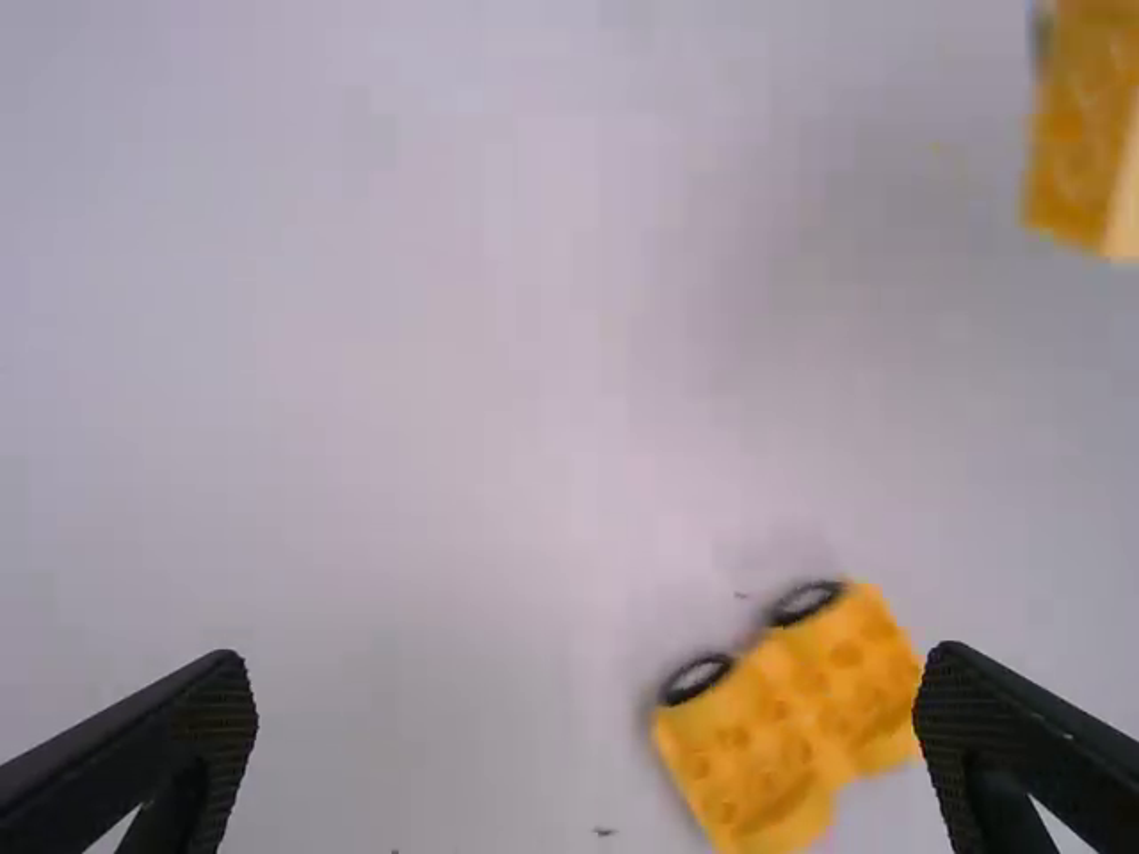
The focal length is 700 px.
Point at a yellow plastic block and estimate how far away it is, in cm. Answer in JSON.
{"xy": [766, 730], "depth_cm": 22.6}
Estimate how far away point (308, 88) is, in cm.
27.0
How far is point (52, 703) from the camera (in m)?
0.213
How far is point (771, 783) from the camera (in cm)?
22.2
